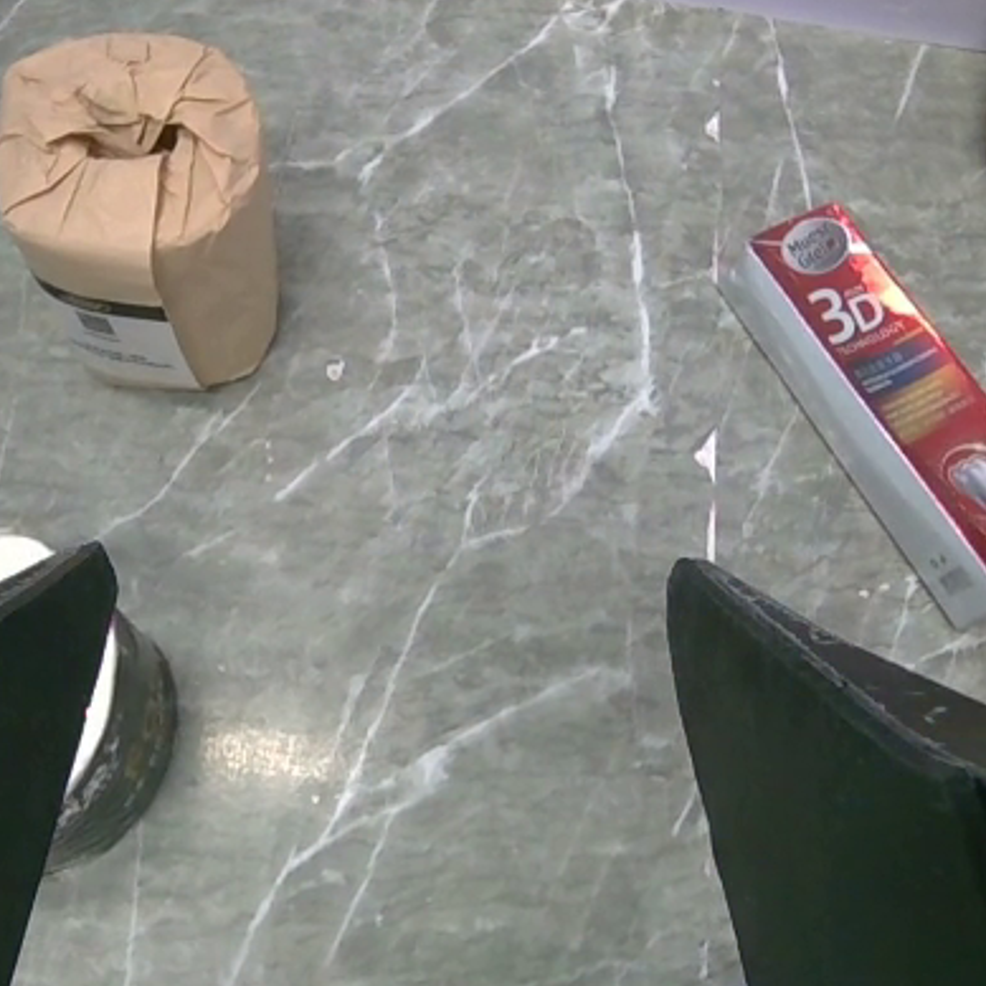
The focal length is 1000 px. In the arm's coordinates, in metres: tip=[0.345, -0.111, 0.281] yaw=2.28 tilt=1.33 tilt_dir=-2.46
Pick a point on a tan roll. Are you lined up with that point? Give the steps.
Tan roll: pixel (128, 160)
Going straight down, the gripper lands at: (336, 795)
Gap right in the picture ≈ -0.088 m
Gap up in the picture ≈ 0.200 m
Picture right, in the arm's axes = (cos(yaw), sin(yaw)) = (cos(2.28), sin(2.28)) = (-0.651, 0.759)
Picture up, in the arm's axes = (-sin(yaw), cos(yaw)) = (-0.759, -0.651)
Move = gap right × picture right + gap up × picture up = -0.088 × (-0.651, 0.759) + 0.200 × (-0.759, -0.651) = (-0.095, -0.197) m
Target = tip + move = (0.345, -0.111) + (-0.095, -0.197) = (0.250, -0.308) m
Length of the move = √((-0.095)² + (-0.197)²) = 0.219 m
Lined up (within 0.02 m)? 0.219 ≥ 0.02, so no
